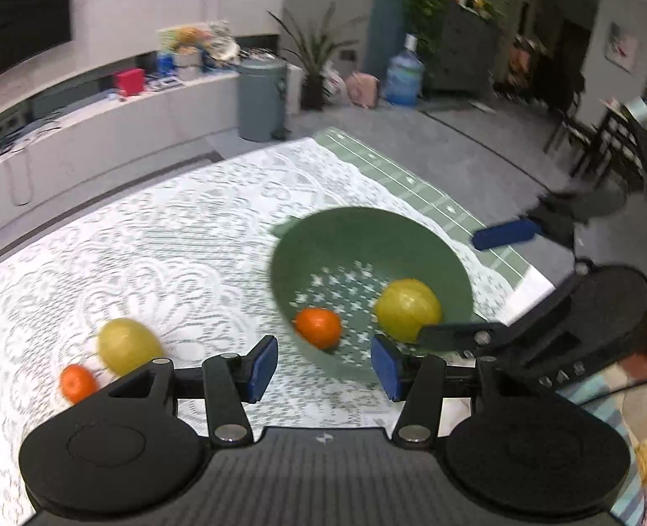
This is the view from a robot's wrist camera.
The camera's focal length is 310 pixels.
What distance separates the spot at pixel <196, 476> from the camera? (in m) Number only.
0.05
which one is more distant the spot at pixel <553, 330> or the spot at pixel <524, 149>
spot at pixel <524, 149>
Between the spot at pixel <335, 14> and the spot at pixel <464, 336>, what's closest to the camera?
spot at pixel <464, 336>
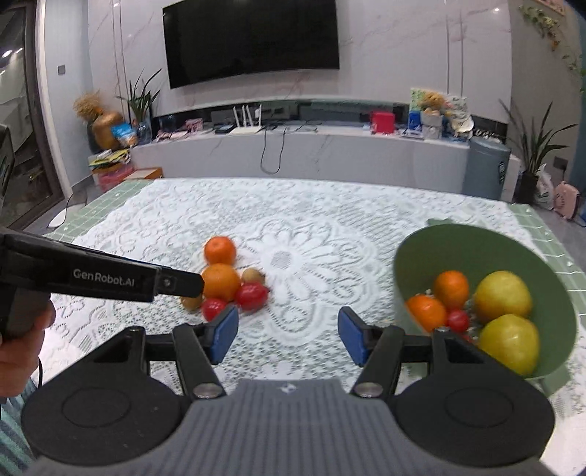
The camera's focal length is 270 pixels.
What distance separates the spot at pixel <233, 182> from the camera? (in m) Number only.
0.63
which one is more distant the spot at pixel <290, 119> or the spot at pixel <180, 320>
spot at pixel <290, 119>
Between the spot at pixel <106, 129> and the spot at pixel <336, 73>, what's closest to the camera?
spot at pixel <336, 73>
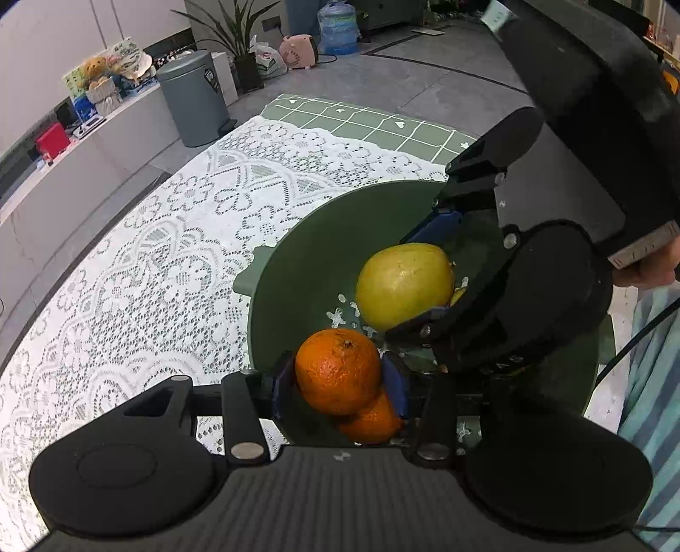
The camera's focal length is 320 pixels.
What distance separates the spot at pixel <282, 189> from the camera? (in m) Number only.
0.34
which one is more distant the spot at pixel <405, 280> or the spot at pixel <457, 266>
spot at pixel <457, 266>
Between the spot at pixel <528, 243> and the spot at pixel <100, 317>, what's closest to the camera?
spot at pixel <528, 243>
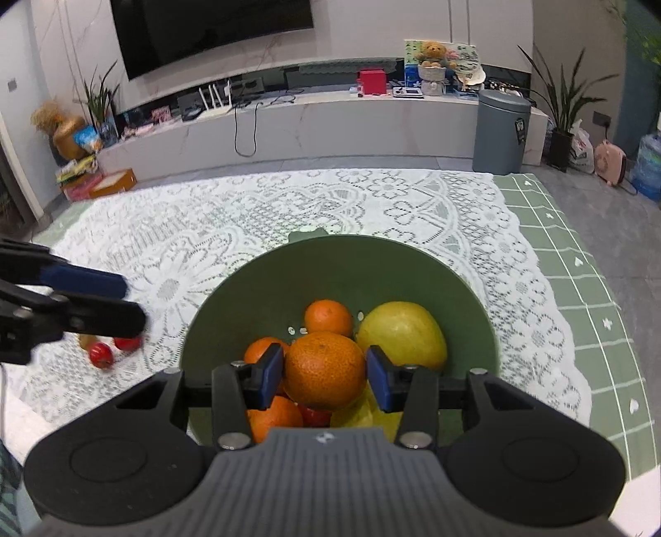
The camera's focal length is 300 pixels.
What distance separates the spot at pixel <562, 396> from the camera? (in m) Number only.
0.20
which one is more distant the spot at pixel <517, 443> or the spot at pixel <462, 236>
spot at pixel <462, 236>
Between the spot at pixel <75, 198> and the spot at pixel <417, 331>, what's closest to the camera?
spot at pixel <417, 331>
